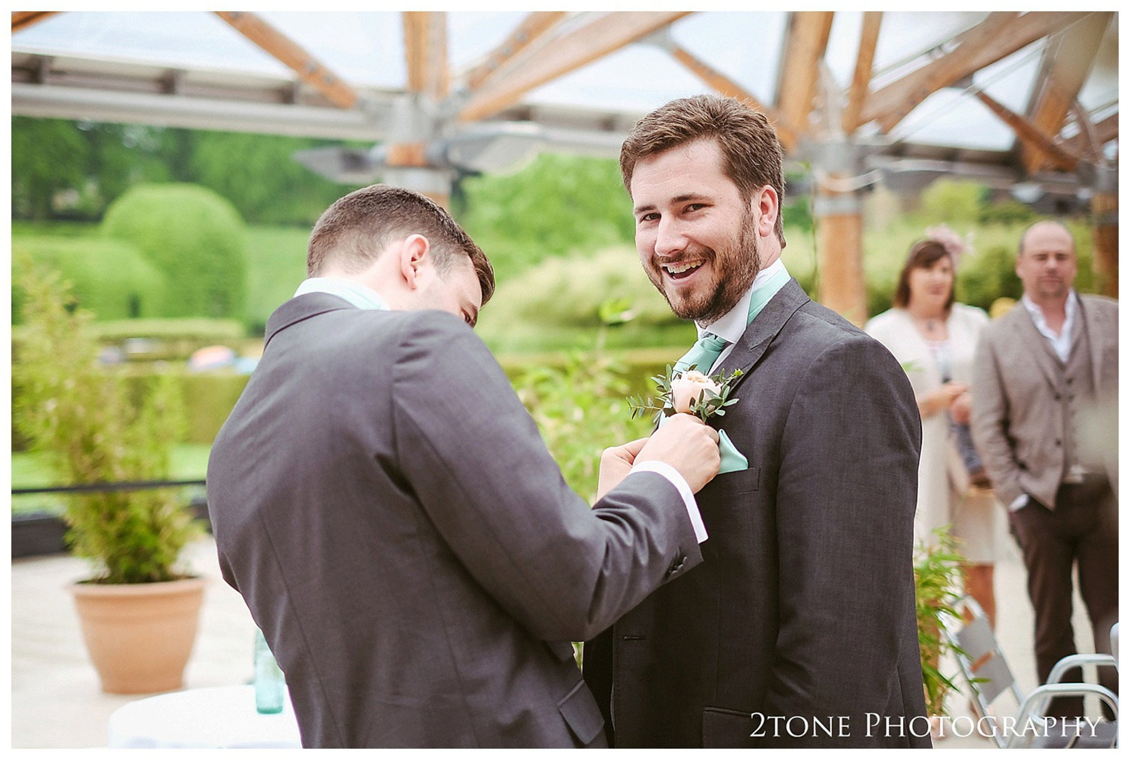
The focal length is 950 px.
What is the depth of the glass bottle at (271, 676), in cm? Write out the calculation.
Endpoints: (260, 630), (260, 714)
Physical size ≈ 19.1 cm
Apparent size = 714 − 630 = 84 px
Depth = focal length × physical size ÷ apparent size = 950 × 19.1 ÷ 84 = 216.0 cm
